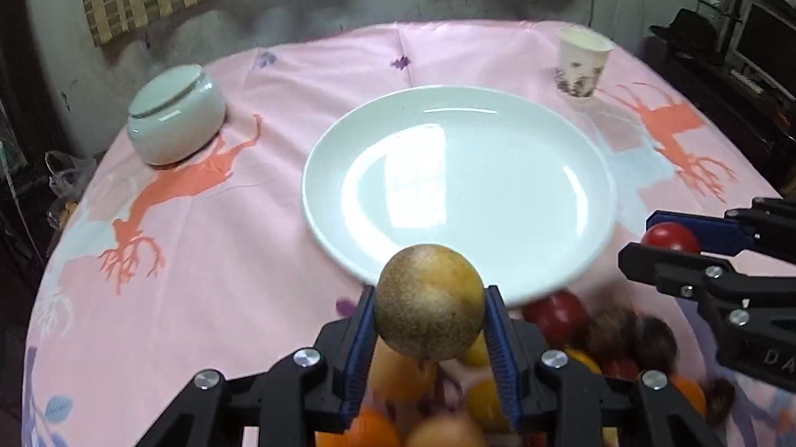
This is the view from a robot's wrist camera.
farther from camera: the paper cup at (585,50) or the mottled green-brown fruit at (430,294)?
paper cup
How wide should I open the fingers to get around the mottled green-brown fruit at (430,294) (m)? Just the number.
0.035
